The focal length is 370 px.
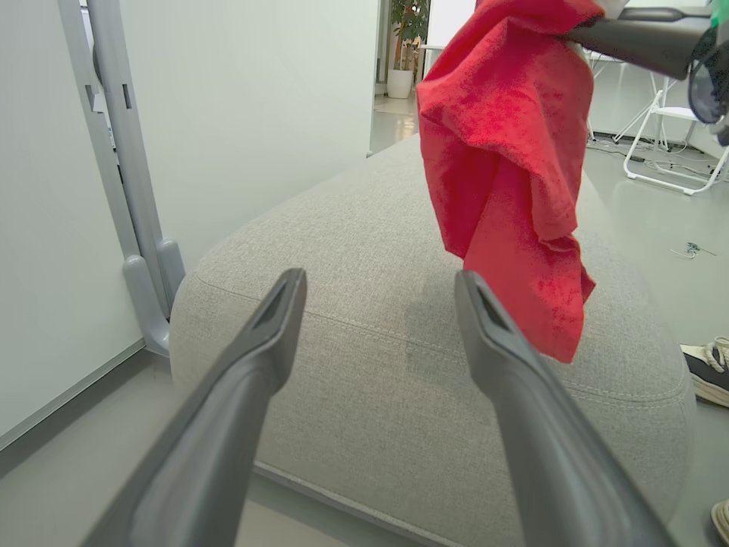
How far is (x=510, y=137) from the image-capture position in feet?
0.63

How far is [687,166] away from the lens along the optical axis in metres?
2.67

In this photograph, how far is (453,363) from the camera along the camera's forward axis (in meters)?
0.32

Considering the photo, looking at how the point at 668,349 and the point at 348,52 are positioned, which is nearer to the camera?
the point at 668,349

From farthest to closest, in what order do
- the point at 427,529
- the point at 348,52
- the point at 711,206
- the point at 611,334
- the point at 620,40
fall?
the point at 711,206 > the point at 348,52 > the point at 427,529 > the point at 611,334 > the point at 620,40

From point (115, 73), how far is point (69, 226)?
0.23m

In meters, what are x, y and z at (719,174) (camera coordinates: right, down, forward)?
(2.519, -0.700, 2.471)

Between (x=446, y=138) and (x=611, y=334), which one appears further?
(x=611, y=334)

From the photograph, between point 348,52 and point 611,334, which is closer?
point 611,334

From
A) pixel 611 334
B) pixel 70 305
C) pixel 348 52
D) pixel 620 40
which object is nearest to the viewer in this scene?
pixel 620 40

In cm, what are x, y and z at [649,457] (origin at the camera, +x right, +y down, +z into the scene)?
(22.5, 14.6, 28.4)

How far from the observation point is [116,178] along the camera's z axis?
1.854 feet

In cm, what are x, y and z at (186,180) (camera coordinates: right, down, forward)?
(-33.3, -17.6, 69.1)

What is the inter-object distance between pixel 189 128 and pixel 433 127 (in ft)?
1.97

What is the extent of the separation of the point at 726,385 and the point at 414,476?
69.7 centimetres

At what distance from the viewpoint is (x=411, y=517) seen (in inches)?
15.00

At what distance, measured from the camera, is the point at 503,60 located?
0.19m

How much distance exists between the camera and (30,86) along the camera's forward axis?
0.43 meters

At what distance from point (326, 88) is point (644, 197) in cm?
196.2

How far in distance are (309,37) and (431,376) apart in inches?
36.77

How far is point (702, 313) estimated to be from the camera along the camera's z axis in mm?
1059

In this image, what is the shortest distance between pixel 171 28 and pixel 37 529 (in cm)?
74.4

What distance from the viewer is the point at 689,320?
1.03m
